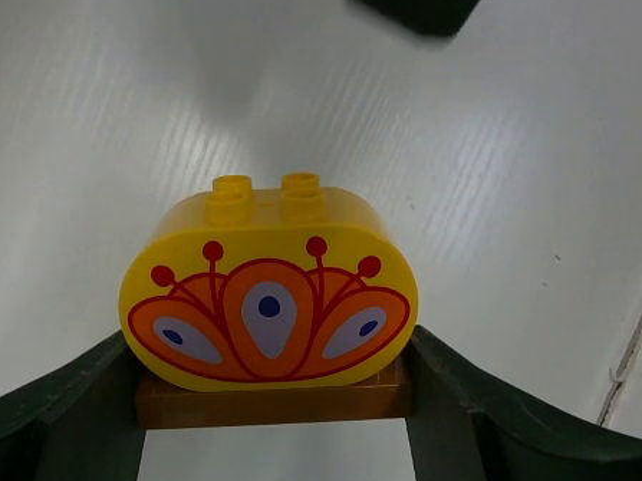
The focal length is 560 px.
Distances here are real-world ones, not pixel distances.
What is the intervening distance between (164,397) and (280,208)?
0.049 meters

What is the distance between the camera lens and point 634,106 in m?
0.256

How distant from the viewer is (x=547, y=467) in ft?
0.199

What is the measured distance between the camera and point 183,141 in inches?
8.91

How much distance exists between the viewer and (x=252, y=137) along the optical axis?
230 millimetres

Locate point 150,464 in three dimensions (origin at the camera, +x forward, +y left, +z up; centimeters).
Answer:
(22.9, 7.2, -9.4)

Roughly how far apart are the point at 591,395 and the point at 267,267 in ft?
0.688

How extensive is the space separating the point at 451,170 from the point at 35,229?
6.80 inches

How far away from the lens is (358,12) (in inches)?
9.27

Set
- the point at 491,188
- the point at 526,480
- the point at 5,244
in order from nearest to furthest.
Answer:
the point at 526,480, the point at 5,244, the point at 491,188

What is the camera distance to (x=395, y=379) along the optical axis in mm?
128

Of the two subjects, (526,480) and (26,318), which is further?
(26,318)

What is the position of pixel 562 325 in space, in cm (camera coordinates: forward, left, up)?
(25.5, -10.9, -3.8)

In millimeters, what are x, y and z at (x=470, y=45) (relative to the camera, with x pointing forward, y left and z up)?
(243, -63, 82)

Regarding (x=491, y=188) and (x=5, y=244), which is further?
(x=491, y=188)

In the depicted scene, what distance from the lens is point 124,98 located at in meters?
0.222

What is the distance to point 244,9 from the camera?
22.8 centimetres

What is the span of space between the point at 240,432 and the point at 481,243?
13.2 centimetres

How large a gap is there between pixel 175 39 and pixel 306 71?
5.3 cm

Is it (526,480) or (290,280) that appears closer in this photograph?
(526,480)

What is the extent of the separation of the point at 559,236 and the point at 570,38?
8.6 cm

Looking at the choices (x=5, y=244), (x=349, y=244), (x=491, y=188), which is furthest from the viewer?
(x=491, y=188)

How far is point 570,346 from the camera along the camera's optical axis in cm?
25.6
